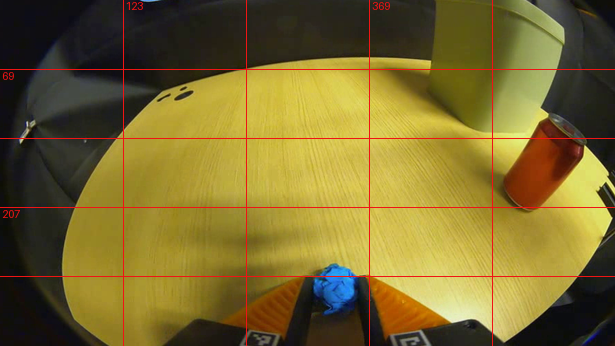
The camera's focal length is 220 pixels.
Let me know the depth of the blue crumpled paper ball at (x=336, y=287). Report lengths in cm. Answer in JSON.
{"result_cm": 11.3}

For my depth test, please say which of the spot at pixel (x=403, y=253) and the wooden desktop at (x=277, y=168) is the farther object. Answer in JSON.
{"result": "wooden desktop at (x=277, y=168)"}

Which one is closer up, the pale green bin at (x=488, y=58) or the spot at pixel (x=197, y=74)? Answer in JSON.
{"result": "pale green bin at (x=488, y=58)"}

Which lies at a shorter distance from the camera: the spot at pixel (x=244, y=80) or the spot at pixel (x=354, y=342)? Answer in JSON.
{"result": "spot at pixel (x=354, y=342)"}

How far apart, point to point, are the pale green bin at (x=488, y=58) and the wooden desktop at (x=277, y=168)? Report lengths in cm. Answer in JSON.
{"result_cm": 31.8}

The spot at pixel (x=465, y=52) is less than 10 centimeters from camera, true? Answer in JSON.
{"result": false}

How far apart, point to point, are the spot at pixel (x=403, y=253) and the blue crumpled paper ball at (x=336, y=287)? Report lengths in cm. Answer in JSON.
{"result_cm": 6.5}

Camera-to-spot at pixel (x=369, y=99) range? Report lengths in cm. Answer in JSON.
{"result_cm": 33.3}

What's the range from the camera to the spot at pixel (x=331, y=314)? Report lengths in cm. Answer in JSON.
{"result_cm": 11.5}

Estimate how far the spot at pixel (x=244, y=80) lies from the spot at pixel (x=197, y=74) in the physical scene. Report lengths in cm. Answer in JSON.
{"result_cm": 18.3}

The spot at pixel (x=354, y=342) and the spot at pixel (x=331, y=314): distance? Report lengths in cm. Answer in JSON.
{"result_cm": 2.8}

